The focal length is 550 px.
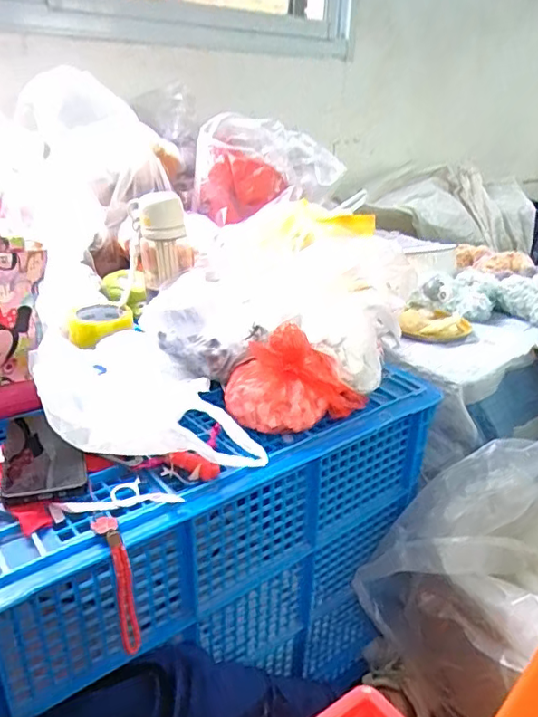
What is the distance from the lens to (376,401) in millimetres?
727

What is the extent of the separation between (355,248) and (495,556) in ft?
1.492

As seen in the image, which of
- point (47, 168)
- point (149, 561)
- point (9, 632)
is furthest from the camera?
point (47, 168)

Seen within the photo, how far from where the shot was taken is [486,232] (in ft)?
5.431

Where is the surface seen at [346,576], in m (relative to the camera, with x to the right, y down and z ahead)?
(0.110, 0.310, 0.787)

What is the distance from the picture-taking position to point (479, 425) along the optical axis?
821 millimetres

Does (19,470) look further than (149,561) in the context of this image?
Yes

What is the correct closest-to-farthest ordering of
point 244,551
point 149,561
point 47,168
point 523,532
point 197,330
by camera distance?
point 149,561, point 244,551, point 197,330, point 523,532, point 47,168

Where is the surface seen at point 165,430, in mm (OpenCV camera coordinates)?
(-107, 75, 573)

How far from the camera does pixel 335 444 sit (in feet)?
2.181

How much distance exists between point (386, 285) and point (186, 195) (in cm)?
66.7

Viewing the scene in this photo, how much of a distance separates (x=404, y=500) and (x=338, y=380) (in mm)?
240

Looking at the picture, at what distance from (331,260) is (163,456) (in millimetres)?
346

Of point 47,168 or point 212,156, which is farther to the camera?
point 212,156

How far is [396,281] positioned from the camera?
0.761m

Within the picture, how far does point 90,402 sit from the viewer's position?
2.070ft

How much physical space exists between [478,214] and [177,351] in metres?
1.306

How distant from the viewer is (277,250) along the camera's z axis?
821mm

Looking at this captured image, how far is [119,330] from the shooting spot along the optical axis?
778 millimetres

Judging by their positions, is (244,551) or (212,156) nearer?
(244,551)

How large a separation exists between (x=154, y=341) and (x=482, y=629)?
54.3 cm

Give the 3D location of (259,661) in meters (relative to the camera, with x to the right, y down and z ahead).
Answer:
(-0.012, 0.391, 0.715)

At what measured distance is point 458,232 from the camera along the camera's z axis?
5.392ft
